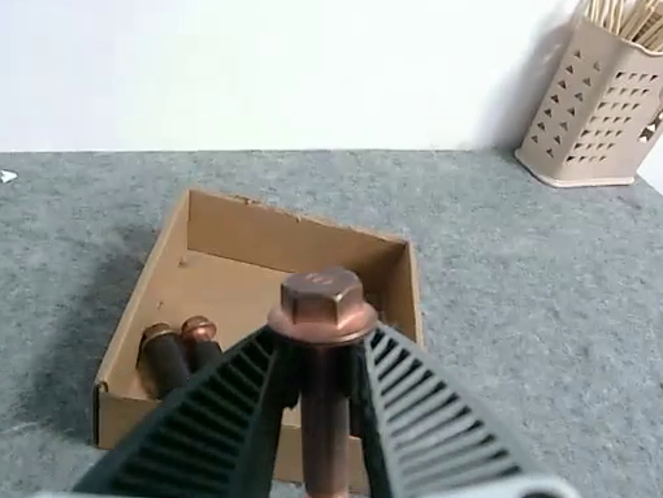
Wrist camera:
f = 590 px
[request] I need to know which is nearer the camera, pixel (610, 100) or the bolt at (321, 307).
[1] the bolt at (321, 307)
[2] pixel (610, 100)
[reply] 1
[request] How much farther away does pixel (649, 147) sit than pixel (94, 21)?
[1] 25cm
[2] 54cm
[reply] 1
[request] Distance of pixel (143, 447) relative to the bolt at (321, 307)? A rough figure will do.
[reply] 4cm
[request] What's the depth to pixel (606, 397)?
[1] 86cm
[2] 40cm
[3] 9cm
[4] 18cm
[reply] 2
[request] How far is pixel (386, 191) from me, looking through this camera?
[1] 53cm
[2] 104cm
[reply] 1
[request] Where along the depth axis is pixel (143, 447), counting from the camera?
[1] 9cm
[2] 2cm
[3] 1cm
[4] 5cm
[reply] 1
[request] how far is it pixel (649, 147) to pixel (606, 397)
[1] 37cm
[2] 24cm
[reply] 1
